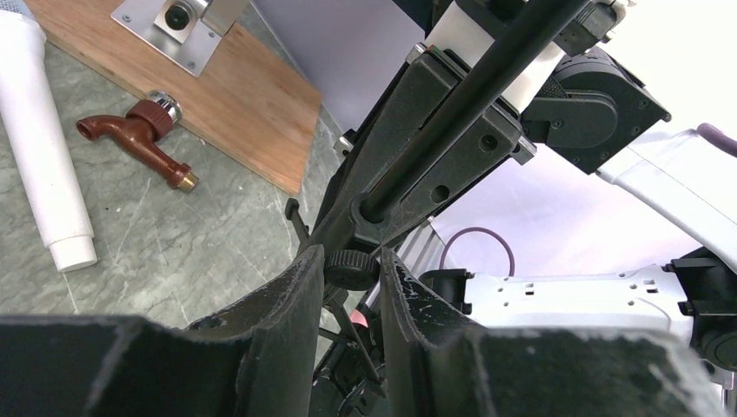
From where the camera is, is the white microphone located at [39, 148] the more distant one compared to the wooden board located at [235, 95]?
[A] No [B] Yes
[A]
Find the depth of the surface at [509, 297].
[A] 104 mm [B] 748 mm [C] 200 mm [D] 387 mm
[D]
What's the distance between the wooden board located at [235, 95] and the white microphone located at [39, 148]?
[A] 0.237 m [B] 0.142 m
[A]
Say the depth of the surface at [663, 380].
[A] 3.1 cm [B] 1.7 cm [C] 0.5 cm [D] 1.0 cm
[A]
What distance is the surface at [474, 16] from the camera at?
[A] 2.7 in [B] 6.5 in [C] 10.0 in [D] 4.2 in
[B]
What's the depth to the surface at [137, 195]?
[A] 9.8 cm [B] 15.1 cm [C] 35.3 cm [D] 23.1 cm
[C]
